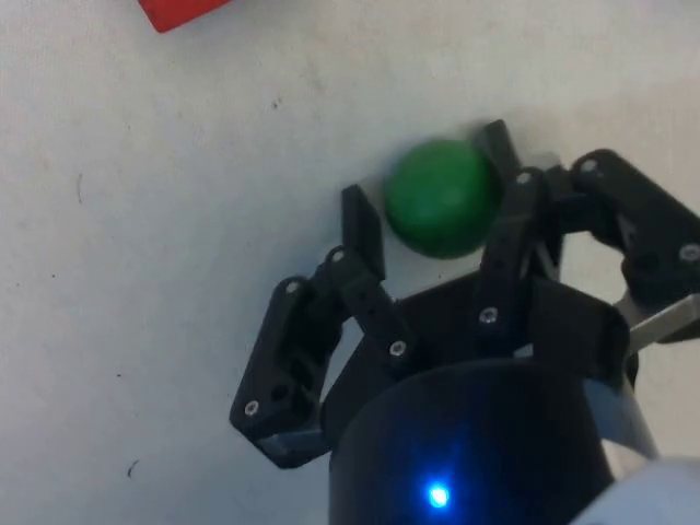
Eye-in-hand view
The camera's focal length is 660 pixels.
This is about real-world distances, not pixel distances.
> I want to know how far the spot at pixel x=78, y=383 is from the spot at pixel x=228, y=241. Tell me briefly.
approx 110 millimeters
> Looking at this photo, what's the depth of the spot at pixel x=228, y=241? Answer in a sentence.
I'd estimate 273 millimeters.
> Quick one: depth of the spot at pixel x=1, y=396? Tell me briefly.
Close to 316 millimeters.
